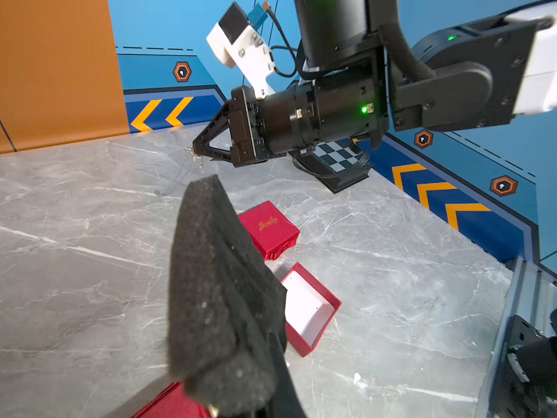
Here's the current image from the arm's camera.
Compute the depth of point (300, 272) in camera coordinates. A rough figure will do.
0.37 metres
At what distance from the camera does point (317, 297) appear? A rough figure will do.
0.37 metres
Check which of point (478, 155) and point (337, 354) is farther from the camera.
Point (478, 155)
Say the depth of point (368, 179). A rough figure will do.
0.65 metres
